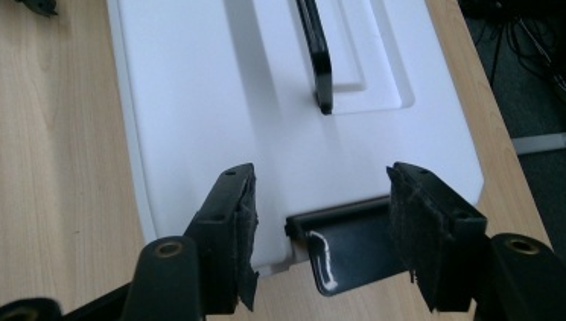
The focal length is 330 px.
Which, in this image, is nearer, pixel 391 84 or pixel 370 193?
pixel 370 193

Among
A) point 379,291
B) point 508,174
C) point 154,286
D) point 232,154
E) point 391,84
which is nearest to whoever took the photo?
point 154,286

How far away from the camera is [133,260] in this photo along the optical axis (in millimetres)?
251

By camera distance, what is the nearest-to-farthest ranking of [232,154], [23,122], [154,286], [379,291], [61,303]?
[154,286] < [232,154] < [61,303] < [23,122] < [379,291]

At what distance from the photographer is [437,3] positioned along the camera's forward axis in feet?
1.394

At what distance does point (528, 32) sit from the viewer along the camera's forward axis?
1.479 metres

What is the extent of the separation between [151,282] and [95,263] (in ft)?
0.737

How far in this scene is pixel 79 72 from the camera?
11.01 inches

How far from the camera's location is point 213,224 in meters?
0.070

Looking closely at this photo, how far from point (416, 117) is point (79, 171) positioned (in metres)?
0.246

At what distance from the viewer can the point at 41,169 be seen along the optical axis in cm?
25.2

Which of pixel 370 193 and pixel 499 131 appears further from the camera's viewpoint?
pixel 499 131

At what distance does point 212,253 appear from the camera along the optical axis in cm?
7.1

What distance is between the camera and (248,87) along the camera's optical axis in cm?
16.9

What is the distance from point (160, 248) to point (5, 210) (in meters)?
0.242

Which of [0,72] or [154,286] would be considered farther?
[0,72]

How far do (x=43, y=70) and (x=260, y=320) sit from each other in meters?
0.266

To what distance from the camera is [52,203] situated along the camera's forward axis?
9.75 inches

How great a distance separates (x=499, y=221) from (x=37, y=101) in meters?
0.465

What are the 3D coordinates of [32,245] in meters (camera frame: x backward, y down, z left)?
(-0.237, 0.060, 0.176)

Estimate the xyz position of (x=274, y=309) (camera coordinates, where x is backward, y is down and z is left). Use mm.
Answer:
(-270, 123, 7)

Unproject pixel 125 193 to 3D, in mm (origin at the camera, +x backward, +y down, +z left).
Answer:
(-263, 26, 123)

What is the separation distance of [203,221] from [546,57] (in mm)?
1917
